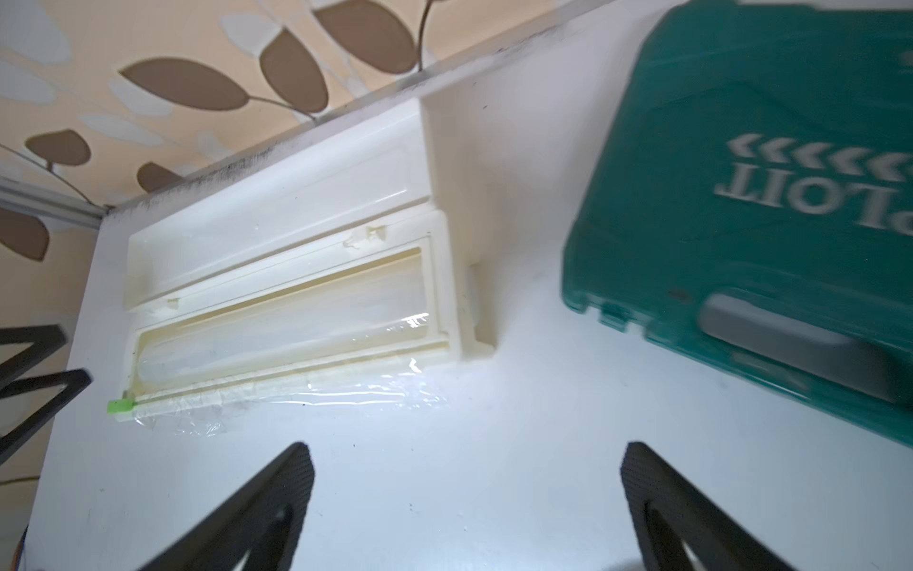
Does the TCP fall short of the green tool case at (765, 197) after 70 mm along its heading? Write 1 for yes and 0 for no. 1
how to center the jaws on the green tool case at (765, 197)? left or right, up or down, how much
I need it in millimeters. 151 mm right, 52 mm up
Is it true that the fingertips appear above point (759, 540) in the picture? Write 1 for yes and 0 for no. 1
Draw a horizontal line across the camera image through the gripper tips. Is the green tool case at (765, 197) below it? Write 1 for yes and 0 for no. 0
